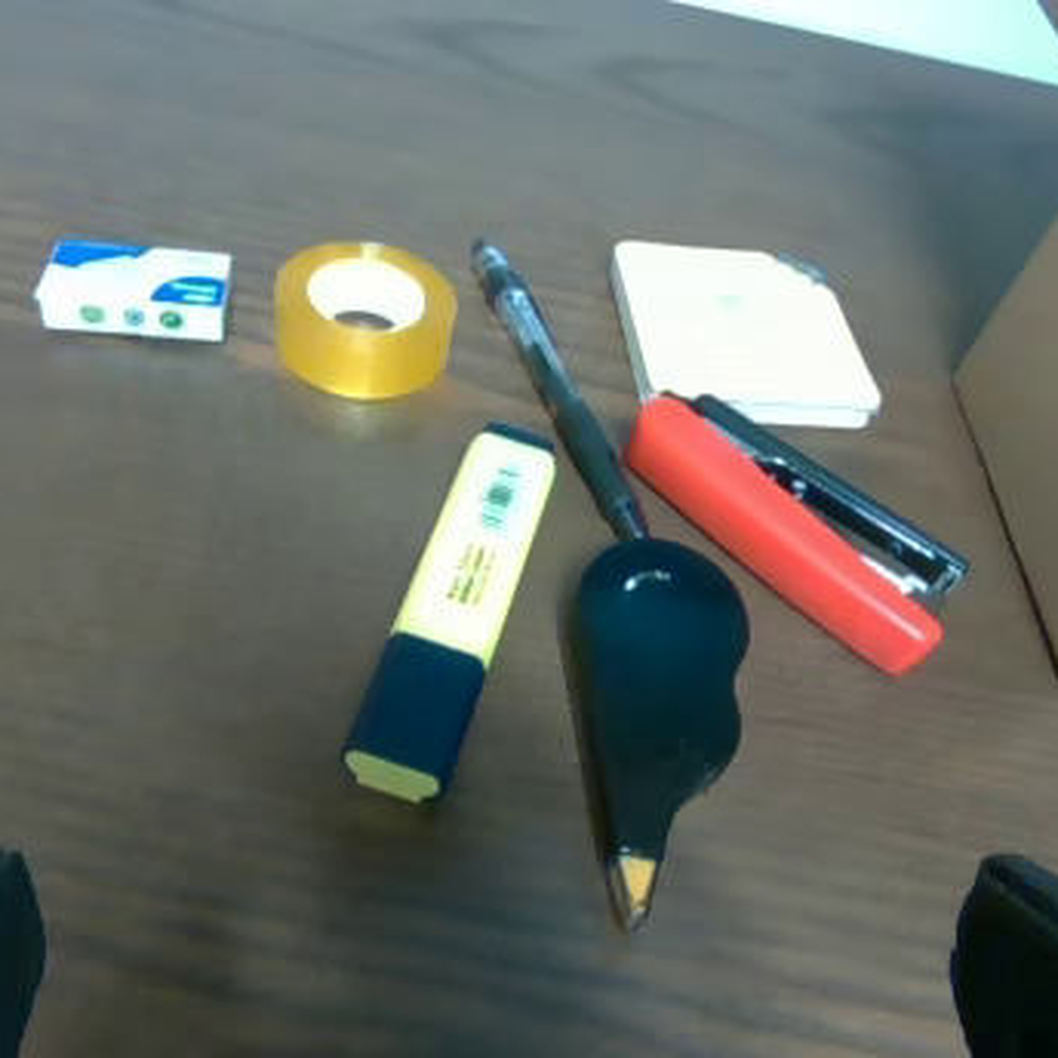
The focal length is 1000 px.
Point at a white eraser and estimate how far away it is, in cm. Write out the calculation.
Pixel: (136, 293)
Opposite edges: (39, 282), (226, 298)
Span in pixels = sqrt((226 - 39)**2 + (298 - 282)**2) = 188 px
True span ~ 5.4 cm
Depth = focal length * true span / span in pixels = 1000 * 5.4 / 188 = 28.7 cm
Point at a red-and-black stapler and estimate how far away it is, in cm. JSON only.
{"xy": [791, 533], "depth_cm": 27.2}
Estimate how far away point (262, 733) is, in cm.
23.0
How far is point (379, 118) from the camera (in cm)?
40.7
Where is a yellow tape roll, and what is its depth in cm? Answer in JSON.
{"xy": [364, 321], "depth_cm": 31.3}
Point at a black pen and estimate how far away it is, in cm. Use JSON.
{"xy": [530, 321], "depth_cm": 32.4}
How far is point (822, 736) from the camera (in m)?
0.257
